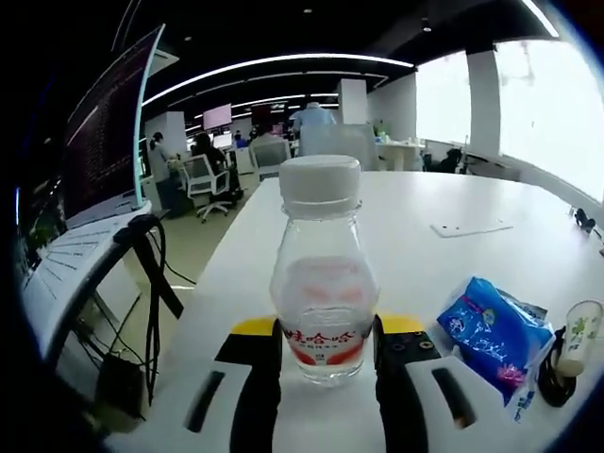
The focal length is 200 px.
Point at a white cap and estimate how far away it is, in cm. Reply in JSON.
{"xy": [319, 184], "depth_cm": 6.7}
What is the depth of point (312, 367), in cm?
10.7
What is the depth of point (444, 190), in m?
0.618
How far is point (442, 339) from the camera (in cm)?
16.4
